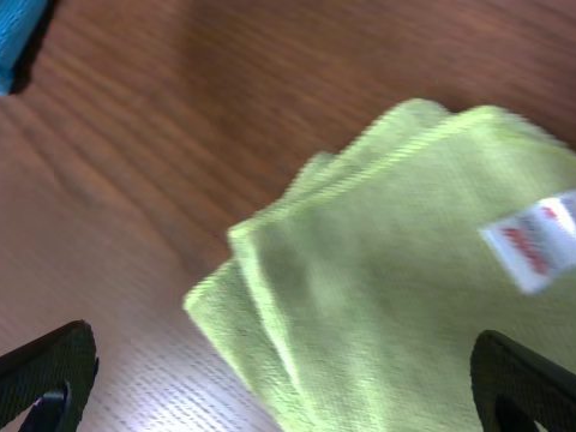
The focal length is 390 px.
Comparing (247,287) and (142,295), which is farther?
(142,295)

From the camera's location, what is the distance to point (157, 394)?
0.192 meters

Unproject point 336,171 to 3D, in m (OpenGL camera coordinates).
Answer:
(0.020, 0.018, -0.157)

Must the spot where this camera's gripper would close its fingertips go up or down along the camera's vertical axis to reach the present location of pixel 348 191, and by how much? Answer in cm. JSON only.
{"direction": "up", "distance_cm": 4.4}

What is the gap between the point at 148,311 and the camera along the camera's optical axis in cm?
19.9

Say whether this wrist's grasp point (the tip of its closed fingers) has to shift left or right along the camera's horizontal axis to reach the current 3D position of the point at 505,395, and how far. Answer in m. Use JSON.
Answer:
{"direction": "right", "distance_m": 0.048}

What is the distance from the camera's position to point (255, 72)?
208 mm

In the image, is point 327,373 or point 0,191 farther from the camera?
point 0,191

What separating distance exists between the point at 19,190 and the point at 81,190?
4.1 cm

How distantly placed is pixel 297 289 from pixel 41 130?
184 millimetres

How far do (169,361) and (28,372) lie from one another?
131 millimetres

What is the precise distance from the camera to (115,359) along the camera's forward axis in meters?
0.198

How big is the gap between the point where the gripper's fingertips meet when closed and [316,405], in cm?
6.3

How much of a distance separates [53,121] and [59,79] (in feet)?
0.086

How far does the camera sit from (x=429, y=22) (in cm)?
19.6

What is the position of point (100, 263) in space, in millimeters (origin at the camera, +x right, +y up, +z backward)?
(-101, -26, -207)

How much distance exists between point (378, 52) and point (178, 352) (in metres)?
0.182

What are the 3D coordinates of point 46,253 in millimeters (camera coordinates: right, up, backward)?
(-135, -21, -213)

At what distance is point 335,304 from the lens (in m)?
0.146

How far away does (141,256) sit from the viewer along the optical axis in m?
0.204

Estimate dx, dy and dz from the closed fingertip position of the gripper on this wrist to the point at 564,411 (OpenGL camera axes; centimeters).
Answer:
(4.9, 0.1, 2.9)

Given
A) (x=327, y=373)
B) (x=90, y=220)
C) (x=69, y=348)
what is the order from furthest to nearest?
(x=90, y=220), (x=327, y=373), (x=69, y=348)

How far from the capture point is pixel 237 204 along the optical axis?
0.653 ft

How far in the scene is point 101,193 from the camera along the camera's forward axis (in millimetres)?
213

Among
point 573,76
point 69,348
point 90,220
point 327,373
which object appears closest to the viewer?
point 69,348

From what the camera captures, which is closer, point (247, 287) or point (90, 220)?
point (247, 287)

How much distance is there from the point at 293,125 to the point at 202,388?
13.8cm
